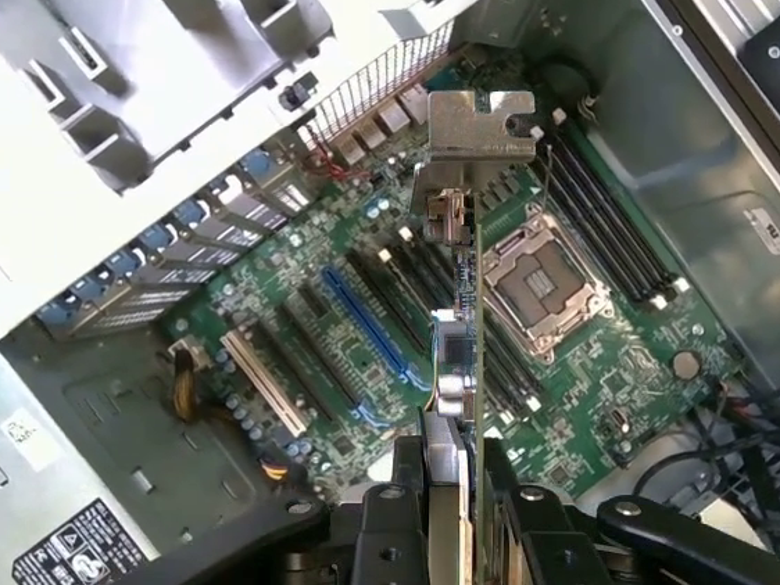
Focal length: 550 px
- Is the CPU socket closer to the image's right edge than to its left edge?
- Yes.
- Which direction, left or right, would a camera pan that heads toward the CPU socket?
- Right.
